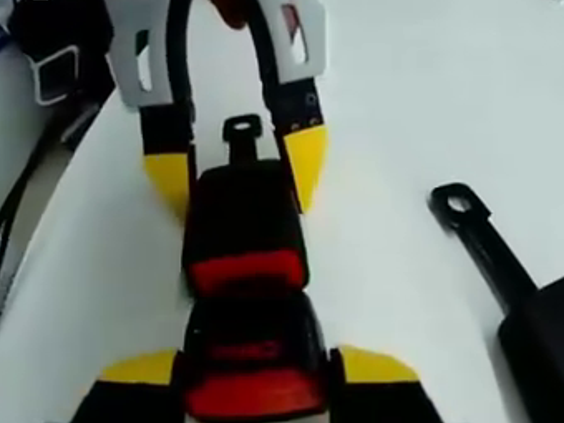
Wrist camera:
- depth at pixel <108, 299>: 156 mm
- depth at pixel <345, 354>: 106 mm
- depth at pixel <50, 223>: 197 mm
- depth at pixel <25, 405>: 113 mm
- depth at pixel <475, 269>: 152 mm
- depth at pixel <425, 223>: 176 mm
